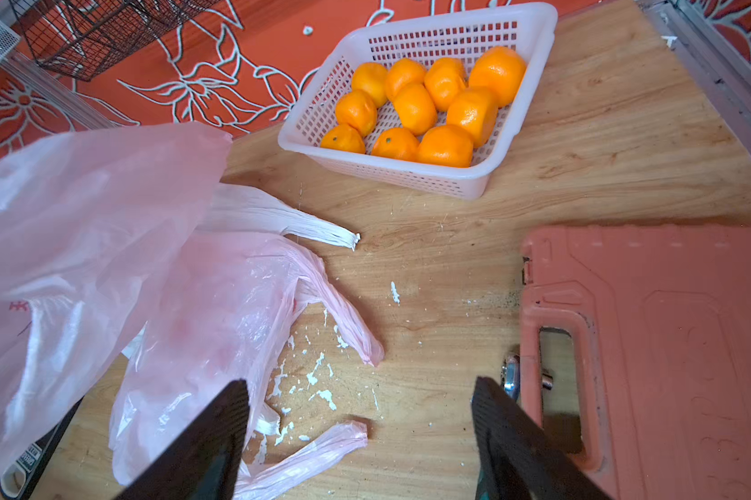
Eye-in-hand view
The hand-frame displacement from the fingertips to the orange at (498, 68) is 18 centimeters right, 8 centimeters up and 39 centimeters forward.
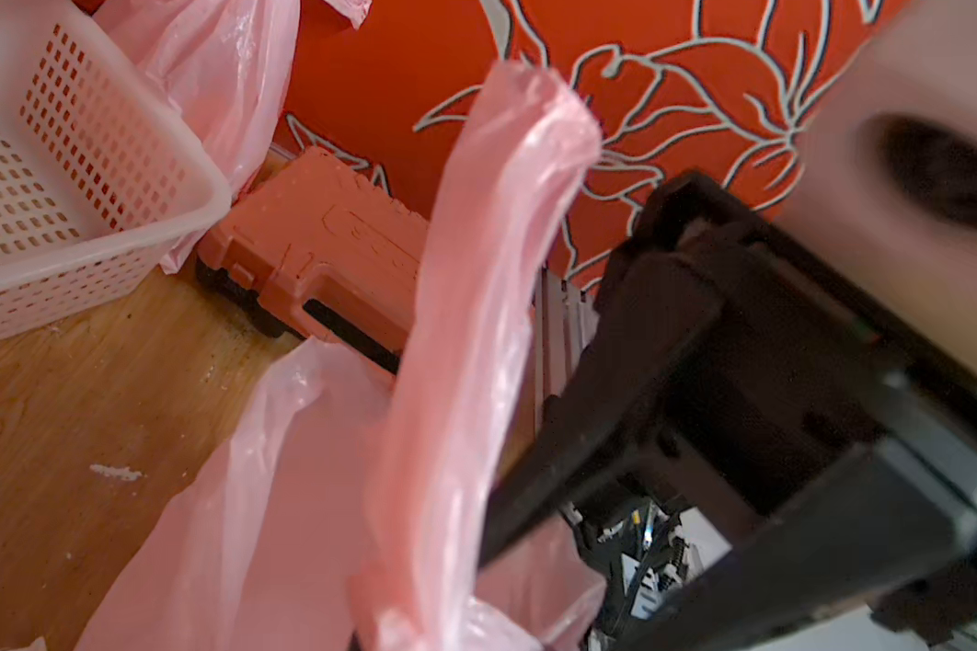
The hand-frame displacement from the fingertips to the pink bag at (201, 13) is 14 centimeters left, 5 centimeters up and 41 centimeters forward.
